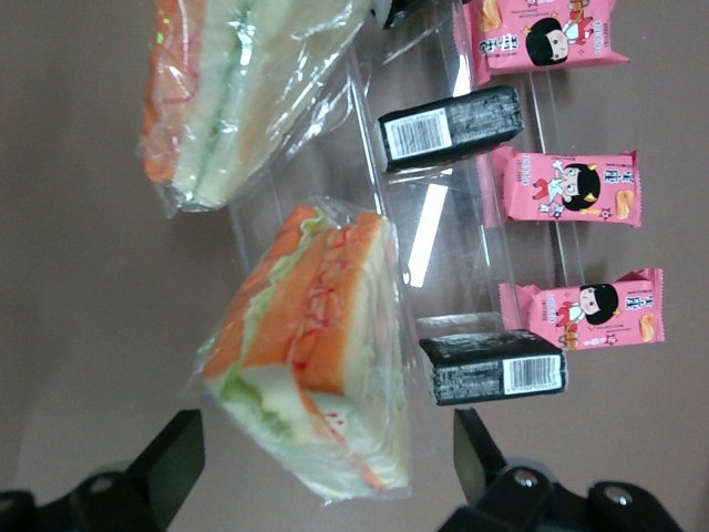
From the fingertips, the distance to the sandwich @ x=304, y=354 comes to 5.0 cm.
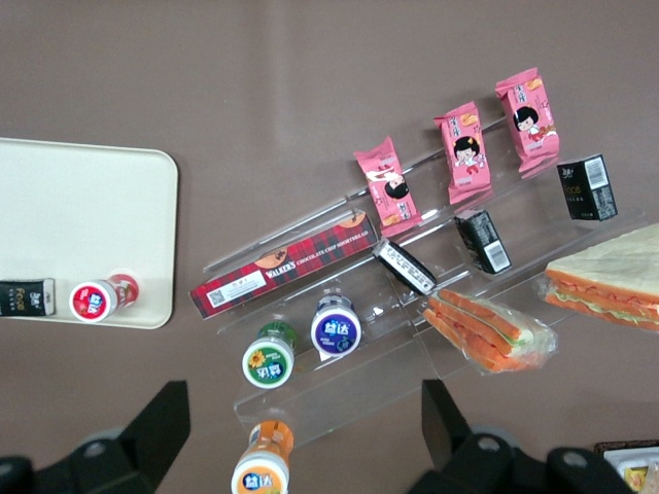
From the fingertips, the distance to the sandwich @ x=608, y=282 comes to 34.9 cm.
